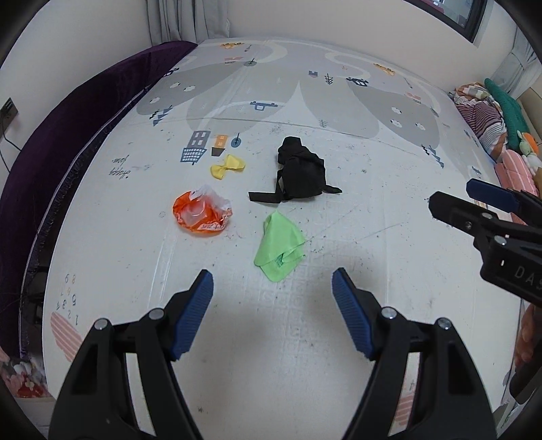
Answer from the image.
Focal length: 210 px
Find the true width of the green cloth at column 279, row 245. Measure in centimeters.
about 9.1 centimeters
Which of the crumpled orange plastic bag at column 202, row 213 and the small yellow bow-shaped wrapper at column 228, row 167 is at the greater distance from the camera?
the small yellow bow-shaped wrapper
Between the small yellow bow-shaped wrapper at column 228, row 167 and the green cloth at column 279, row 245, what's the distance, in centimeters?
about 18.8 centimeters
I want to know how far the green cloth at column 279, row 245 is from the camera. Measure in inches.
about 12.9 inches
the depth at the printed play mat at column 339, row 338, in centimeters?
about 28.1 centimeters
